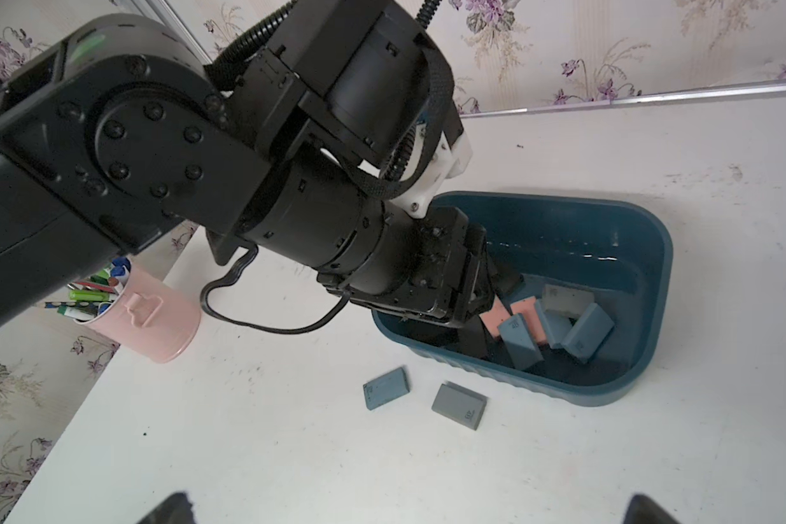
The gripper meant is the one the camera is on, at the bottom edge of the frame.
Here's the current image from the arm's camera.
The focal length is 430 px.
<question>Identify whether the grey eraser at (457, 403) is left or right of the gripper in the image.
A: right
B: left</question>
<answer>A</answer>
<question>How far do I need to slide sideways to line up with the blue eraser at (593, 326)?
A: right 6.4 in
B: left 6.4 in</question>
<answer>A</answer>
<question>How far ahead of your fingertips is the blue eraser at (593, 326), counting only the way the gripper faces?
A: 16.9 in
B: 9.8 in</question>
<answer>B</answer>
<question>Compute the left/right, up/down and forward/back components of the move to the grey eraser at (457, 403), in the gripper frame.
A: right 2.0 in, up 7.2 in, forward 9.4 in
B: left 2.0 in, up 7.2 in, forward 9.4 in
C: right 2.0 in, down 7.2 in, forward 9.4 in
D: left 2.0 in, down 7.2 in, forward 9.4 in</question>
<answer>C</answer>
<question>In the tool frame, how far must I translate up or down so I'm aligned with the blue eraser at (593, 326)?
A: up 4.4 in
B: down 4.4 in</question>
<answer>B</answer>
